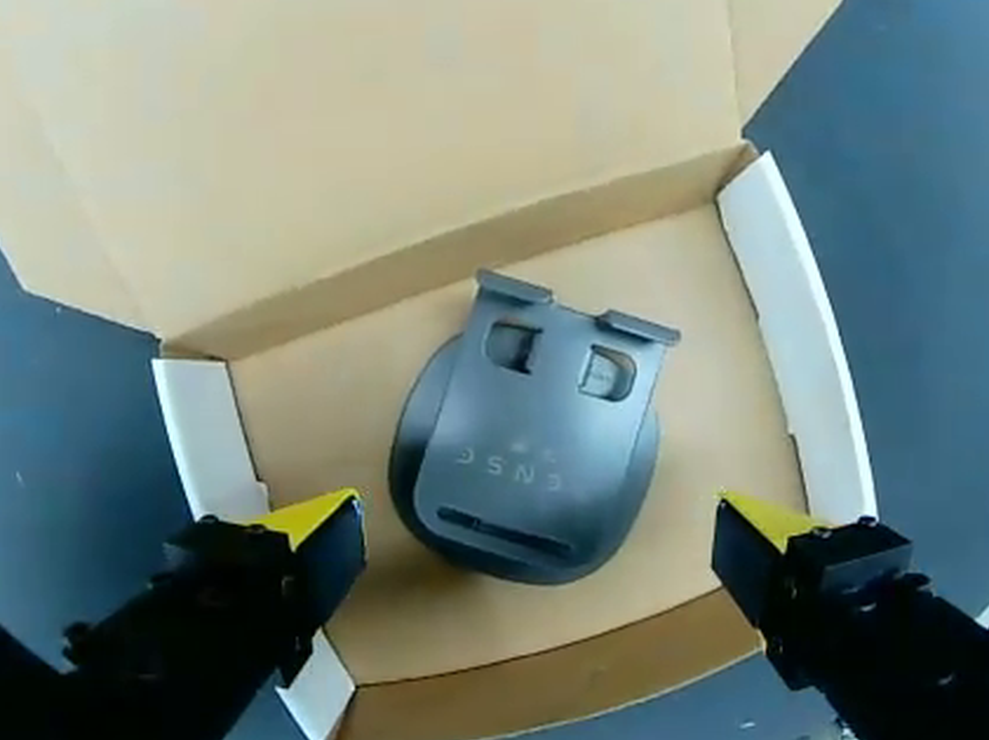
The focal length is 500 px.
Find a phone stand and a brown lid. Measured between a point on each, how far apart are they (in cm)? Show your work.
Phone stand: at (527, 442), depth ≈ 13.4 cm
Brown lid: at (377, 34), depth ≈ 9.0 cm
Offset in the image plane ≈ 10.1 cm
Depth offset = 13.4 − 9.0 = 4.4 cm
Straight-line distance = √(offset in the image plane² + depth offset²) = √(10.1² + 4.4²) = 11.0 cm
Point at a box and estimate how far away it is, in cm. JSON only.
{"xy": [797, 325], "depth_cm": 13.3}
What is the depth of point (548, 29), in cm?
9.9
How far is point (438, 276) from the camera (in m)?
0.148
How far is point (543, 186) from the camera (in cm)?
12.3
